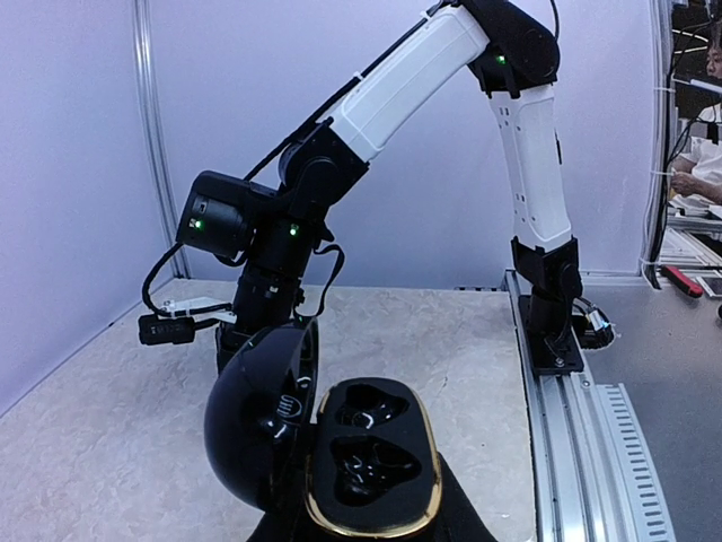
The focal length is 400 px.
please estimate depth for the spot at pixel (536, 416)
0.389 metres

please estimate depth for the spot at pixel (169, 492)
0.325 metres

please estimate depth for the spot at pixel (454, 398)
0.436 metres

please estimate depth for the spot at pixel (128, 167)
0.726 metres

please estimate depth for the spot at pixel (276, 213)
0.343 metres

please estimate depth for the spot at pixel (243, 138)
0.751 metres

